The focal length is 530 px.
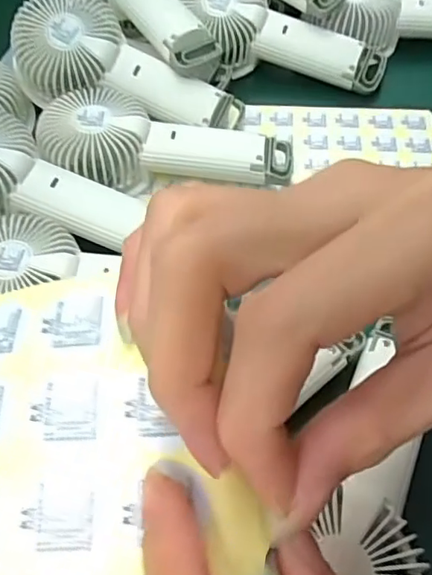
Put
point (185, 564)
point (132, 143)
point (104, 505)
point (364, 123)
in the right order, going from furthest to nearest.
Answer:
1. point (364, 123)
2. point (132, 143)
3. point (104, 505)
4. point (185, 564)

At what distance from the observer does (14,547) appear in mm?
126

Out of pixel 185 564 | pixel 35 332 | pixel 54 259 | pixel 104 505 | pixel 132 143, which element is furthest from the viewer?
pixel 132 143

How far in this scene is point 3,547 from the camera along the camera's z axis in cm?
12.6

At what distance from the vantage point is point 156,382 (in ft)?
0.39

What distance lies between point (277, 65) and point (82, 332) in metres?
0.37

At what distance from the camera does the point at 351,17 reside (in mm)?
474

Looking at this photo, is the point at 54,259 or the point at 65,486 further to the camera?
the point at 54,259

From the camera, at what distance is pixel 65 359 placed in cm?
14.7

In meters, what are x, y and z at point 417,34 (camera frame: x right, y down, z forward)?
(0.172, -0.217, 0.473)

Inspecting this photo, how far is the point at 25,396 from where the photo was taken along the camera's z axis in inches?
5.60

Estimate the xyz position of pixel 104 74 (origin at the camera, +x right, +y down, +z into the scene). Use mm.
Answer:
(-82, -156, 392)

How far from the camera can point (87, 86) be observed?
394mm

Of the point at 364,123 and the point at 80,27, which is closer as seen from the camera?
the point at 80,27

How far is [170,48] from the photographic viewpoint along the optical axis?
396 millimetres

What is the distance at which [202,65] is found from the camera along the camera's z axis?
15.66 inches

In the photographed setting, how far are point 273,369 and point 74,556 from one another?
70mm

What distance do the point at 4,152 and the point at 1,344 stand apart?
0.22 m

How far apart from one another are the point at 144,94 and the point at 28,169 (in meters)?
0.11

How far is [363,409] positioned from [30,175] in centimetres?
27.6

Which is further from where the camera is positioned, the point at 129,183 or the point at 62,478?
the point at 129,183

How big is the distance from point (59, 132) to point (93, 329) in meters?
0.25

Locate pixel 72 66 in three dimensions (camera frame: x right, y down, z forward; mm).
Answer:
(-105, -162, 390)
